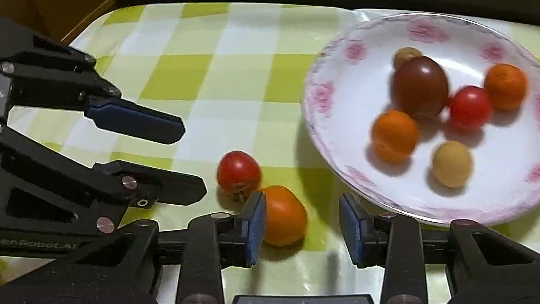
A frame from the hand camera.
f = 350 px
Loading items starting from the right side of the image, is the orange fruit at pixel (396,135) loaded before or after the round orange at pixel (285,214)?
before
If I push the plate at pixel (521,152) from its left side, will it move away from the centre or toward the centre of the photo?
away from the centre
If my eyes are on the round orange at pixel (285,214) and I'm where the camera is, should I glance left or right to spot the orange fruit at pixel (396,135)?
right
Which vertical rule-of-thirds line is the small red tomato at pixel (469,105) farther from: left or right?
left
